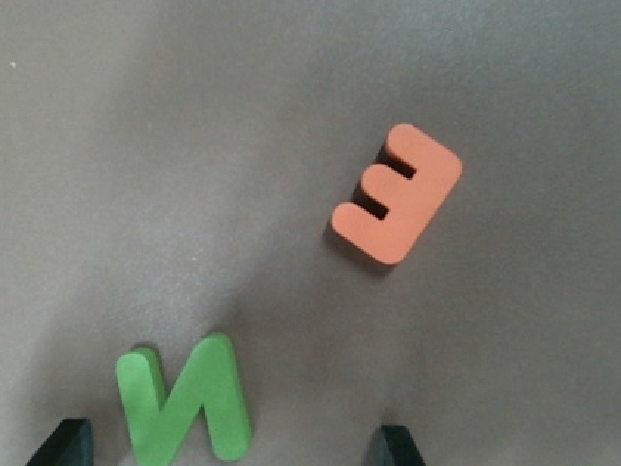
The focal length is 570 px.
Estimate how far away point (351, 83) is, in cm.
14.7
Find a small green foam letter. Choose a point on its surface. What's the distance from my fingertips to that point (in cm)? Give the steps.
Where the fingertips would meet: at (232, 458), depth ≈ 16.4 cm
Small green foam letter: at (207, 387), depth ≈ 14.5 cm
Forward = object depth - fingertip depth = 14.5 - 16.4 = -1.9 cm
Right of the fingertips ≈ -0.5 cm
Down from the fingertips ≈ -2.6 cm
Straight-line distance = sqrt(forward^2 + right^2 + down^2) = sqrt((-1.9)^2 + (-0.5)^2 + (-2.6)^2) = 3.3 cm
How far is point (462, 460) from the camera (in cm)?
14.7
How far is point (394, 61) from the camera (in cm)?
14.6
